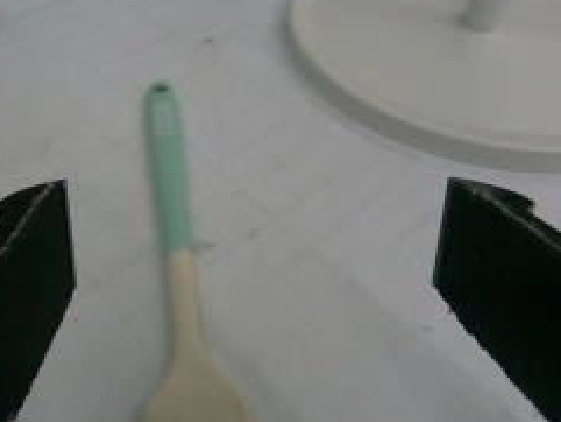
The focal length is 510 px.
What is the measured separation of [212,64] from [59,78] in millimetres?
83

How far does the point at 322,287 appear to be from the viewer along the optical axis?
0.610 feet

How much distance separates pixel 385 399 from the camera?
0.534 feet

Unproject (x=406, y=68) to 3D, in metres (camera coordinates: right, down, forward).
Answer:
(0.061, -0.071, 0.261)

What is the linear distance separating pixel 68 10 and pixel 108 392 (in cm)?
24.5

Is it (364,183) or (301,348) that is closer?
(301,348)

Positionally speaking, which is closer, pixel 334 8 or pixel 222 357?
pixel 222 357

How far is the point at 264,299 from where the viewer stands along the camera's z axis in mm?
180

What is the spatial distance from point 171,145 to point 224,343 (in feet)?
0.32

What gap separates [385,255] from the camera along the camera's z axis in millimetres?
199

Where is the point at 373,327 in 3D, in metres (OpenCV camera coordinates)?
(0.030, 0.039, 0.179)

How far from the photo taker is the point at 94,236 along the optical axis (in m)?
0.19

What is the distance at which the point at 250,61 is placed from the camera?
10.79 inches

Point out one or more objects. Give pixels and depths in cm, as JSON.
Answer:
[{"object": "brush", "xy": [180, 285], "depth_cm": 17.9}]

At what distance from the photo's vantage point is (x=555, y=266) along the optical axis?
0.255 ft

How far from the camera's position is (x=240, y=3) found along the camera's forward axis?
315mm

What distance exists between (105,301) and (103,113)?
0.11m

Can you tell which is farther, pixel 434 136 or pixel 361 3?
pixel 361 3
